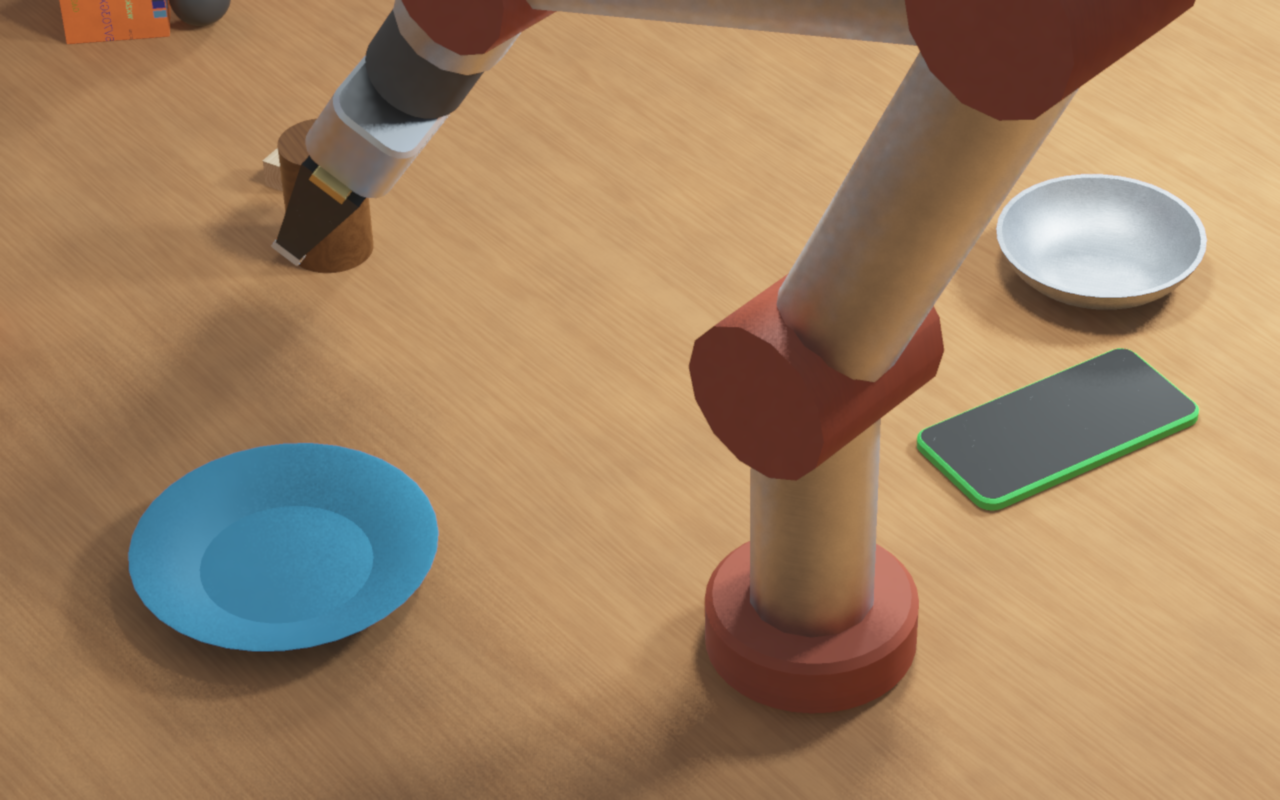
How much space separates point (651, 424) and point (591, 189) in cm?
23.4

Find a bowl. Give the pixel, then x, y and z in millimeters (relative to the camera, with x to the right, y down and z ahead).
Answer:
(1101, 240), at (280, -97, 1776)

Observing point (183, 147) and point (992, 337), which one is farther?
point (183, 147)

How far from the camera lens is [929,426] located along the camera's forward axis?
1.637m

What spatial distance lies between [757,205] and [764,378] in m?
0.475

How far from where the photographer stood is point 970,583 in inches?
60.99

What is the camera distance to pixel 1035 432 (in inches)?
64.21

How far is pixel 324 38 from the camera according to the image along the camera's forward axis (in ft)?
6.493

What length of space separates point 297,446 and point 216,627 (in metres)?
0.141

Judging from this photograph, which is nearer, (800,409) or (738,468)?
(800,409)

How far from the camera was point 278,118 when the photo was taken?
1905 millimetres

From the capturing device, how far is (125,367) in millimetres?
1707

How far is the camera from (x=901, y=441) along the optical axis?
1.640 meters

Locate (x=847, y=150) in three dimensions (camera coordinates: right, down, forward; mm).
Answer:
(132, -159, 1863)

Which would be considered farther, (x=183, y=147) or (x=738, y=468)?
(x=183, y=147)

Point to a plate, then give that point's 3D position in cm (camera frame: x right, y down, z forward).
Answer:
(283, 547), at (-19.2, 8.0, 157.7)

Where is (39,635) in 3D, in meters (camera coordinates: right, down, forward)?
(-0.315, 0.123, 1.534)

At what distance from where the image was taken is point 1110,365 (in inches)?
65.96

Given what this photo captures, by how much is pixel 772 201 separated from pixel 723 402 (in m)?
0.452
